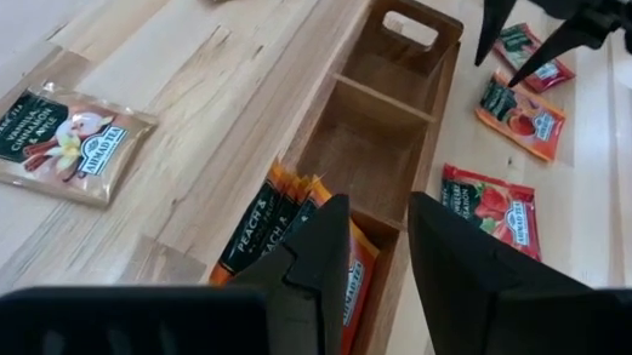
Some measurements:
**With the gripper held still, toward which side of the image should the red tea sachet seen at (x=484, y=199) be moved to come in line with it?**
left

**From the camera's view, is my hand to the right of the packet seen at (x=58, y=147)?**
yep

